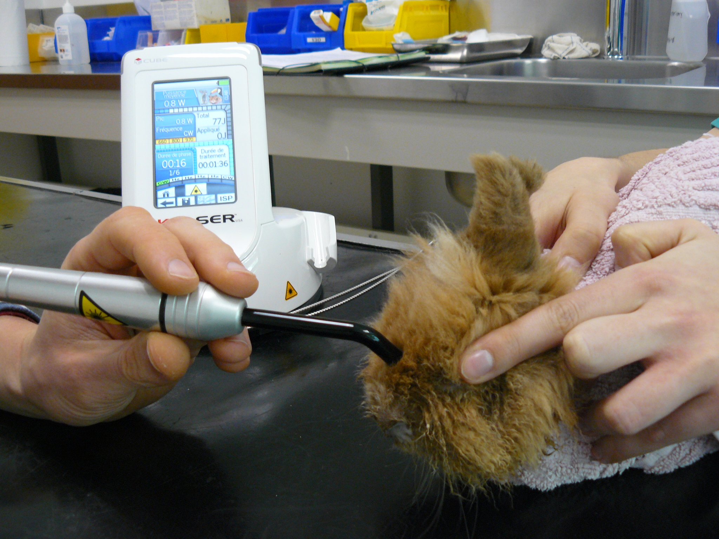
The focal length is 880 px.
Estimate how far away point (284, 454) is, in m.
0.99
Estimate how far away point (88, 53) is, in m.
2.56
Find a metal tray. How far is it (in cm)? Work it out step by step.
Location: (468, 50)
Edges: (396, 51), (528, 45)
Apparent span = sqrt((528 - 396)^2 + (51 - 45)^2) = 132 px
Real span ≈ 28.8 cm
Depth = focal length * real span / apparent span = 880 * 28.8 / 132 = 192.0 cm
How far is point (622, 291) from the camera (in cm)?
92.1
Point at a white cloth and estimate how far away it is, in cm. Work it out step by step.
Location: (568, 47)
Edges: (542, 46), (600, 49)
Apparent span = sqrt((600 - 542)^2 + (49 - 46)^2) = 58 px
Real span ≈ 12.5 cm
Depth = focal length * real span / apparent span = 880 * 12.5 / 58 = 189.7 cm
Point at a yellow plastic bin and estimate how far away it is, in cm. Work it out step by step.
Location: (223, 32)
Edges: (200, 34), (246, 28)
Apparent span = sqrt((246 - 200)^2 + (34 - 28)^2) = 46 px
Real span ≈ 11.8 cm
Depth = focal length * real span / apparent span = 880 * 11.8 / 46 = 225.7 cm
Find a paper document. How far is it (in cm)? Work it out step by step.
Location: (312, 58)
Edges: (262, 62), (380, 55)
Apparent span = sqrt((380 - 262)^2 + (62 - 55)^2) = 118 px
Real span ≈ 25.5 cm
Depth = focal length * real span / apparent span = 880 * 25.5 / 118 = 190.2 cm
